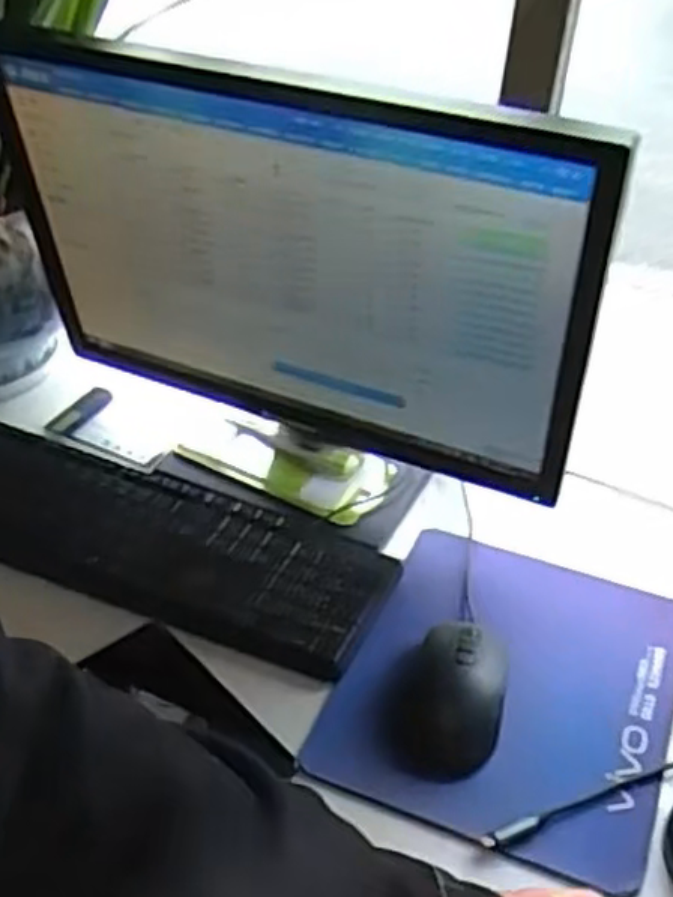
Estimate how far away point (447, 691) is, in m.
0.595
